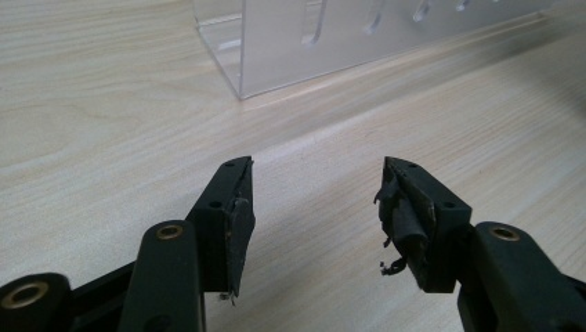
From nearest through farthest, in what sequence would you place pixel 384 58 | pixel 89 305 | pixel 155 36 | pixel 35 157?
1. pixel 89 305
2. pixel 35 157
3. pixel 155 36
4. pixel 384 58

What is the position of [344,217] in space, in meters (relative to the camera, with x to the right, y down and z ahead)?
(0.024, 0.023, 0.134)

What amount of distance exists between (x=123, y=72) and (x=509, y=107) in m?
0.236

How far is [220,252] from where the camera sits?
0.073 m

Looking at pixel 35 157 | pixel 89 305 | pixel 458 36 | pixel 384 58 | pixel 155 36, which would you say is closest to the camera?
pixel 89 305

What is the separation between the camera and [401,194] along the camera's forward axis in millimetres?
87

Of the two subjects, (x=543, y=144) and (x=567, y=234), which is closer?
(x=567, y=234)

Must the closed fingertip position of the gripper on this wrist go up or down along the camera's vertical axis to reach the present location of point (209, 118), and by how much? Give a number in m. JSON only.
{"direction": "up", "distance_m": 0.030}

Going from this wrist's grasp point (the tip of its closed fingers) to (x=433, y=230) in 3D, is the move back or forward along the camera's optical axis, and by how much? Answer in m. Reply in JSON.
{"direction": "back", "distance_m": 0.041}

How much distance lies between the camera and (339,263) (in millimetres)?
122

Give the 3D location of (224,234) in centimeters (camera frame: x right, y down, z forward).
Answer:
(-1.6, 1.7, 7.2)

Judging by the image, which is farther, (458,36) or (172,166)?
(458,36)

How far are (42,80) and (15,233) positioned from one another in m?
0.079

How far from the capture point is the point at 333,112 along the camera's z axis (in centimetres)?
16.7

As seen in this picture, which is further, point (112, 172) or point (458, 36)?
point (458, 36)

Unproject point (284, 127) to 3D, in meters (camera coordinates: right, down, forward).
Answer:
(-0.004, -0.019, 0.156)

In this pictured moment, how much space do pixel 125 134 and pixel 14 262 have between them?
6.2cm

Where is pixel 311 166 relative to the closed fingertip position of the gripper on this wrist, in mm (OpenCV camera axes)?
(-1, -6, 34)

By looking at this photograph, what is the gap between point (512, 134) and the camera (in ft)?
0.598

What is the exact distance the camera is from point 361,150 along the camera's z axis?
157 millimetres

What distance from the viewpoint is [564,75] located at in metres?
0.226

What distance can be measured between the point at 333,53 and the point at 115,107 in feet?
0.378

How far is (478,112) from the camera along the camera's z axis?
0.617 ft

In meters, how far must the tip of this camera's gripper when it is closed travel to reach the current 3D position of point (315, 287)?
0.041

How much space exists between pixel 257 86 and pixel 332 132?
4.6 cm

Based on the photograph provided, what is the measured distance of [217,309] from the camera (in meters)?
0.106

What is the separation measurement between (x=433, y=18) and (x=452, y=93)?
0.158 ft
